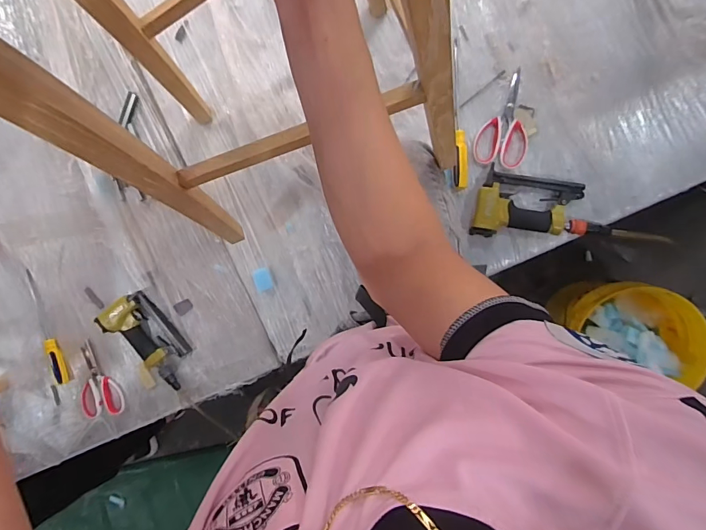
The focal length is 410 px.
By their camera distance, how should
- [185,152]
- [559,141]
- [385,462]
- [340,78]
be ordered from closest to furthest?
[385,462] → [340,78] → [559,141] → [185,152]

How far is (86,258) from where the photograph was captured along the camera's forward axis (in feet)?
3.129

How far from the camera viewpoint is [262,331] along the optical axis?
2.988ft

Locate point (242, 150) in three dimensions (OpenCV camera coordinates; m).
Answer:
(-0.153, -0.157, 0.562)

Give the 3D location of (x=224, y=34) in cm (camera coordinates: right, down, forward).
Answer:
(-26.0, -46.7, 82.8)

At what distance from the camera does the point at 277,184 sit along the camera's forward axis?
85.8 centimetres

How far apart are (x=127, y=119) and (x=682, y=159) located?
1.139m

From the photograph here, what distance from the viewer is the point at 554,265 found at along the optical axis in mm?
1410

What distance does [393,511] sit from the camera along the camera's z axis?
20.5 cm

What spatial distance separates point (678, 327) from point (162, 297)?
1.337 m

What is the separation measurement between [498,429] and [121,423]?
40.58 inches

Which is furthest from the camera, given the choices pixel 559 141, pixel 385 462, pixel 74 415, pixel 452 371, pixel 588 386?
pixel 74 415

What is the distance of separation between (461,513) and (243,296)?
2.532ft

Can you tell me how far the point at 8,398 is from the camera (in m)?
1.010

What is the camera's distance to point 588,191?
81.0 centimetres

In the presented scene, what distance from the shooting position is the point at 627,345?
1107mm

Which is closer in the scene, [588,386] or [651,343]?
[588,386]

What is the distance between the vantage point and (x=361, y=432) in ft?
0.877

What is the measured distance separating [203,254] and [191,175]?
0.370 metres

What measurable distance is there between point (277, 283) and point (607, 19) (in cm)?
81.6

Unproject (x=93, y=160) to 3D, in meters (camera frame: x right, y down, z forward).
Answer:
(-0.300, -0.121, 0.471)

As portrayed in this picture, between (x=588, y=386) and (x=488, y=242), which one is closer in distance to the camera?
(x=588, y=386)

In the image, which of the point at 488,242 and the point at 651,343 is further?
the point at 651,343
